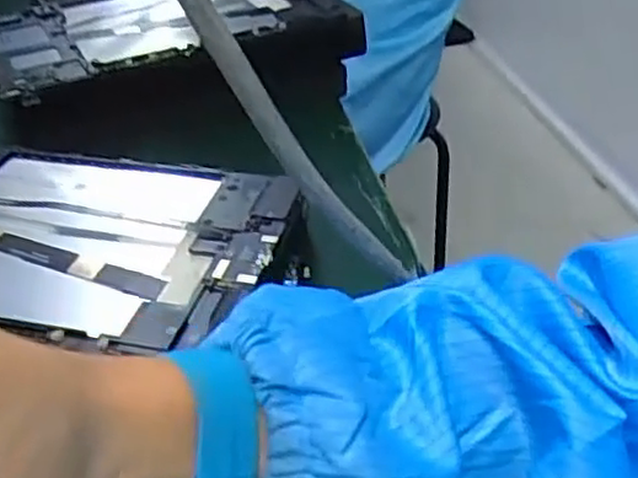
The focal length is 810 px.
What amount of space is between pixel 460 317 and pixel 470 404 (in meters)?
0.029

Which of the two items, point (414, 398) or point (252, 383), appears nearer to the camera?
point (252, 383)

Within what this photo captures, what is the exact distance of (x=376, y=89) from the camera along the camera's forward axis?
1.130 metres

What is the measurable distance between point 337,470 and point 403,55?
0.947 m

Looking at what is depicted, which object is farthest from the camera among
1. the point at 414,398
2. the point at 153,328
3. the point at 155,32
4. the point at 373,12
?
the point at 373,12

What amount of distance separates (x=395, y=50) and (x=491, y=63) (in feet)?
4.589

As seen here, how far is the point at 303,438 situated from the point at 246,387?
2.1 centimetres

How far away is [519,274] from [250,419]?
0.112 m

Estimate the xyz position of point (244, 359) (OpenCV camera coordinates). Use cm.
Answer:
(-2.2, 3.5, 23.3)

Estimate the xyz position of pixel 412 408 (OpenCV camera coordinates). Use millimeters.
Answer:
(29, 52, 249)

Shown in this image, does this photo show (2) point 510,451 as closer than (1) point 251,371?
No

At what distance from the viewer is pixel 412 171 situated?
5.198 ft

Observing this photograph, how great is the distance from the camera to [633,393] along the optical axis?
258mm

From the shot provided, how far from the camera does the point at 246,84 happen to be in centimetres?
23.7

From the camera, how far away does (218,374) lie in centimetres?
22.8

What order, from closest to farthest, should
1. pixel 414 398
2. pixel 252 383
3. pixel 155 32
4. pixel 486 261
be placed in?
1. pixel 252 383
2. pixel 414 398
3. pixel 486 261
4. pixel 155 32

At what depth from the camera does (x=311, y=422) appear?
0.732 feet

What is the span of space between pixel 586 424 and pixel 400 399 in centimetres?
5.6

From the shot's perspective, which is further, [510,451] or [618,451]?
[510,451]

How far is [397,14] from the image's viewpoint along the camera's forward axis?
1.084 metres

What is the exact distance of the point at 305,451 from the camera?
222 mm

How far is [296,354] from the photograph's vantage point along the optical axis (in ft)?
0.764

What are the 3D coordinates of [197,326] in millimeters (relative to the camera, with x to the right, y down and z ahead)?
(-51, 36, 335)
